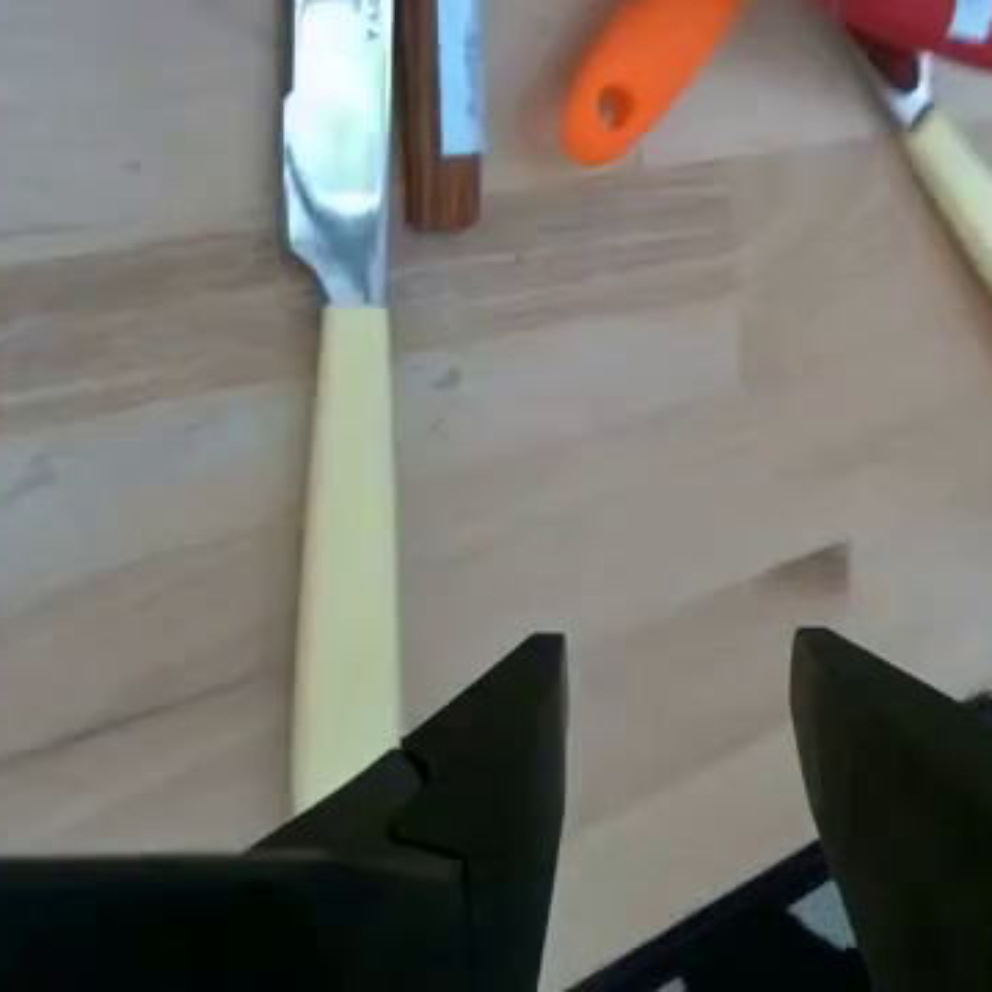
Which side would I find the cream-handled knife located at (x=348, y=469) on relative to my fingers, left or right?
Left.
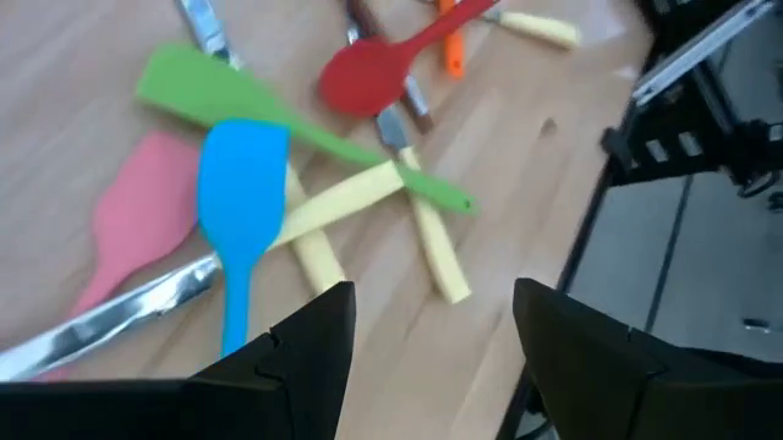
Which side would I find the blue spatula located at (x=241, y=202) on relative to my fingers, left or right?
Left.
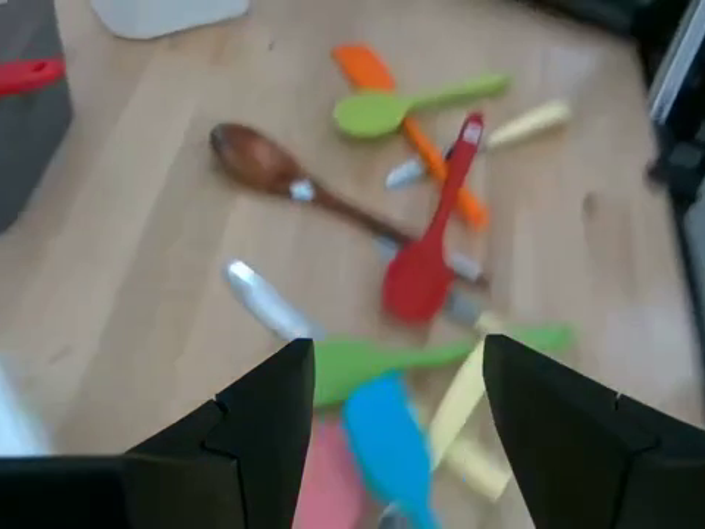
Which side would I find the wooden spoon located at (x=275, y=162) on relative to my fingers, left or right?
Left.
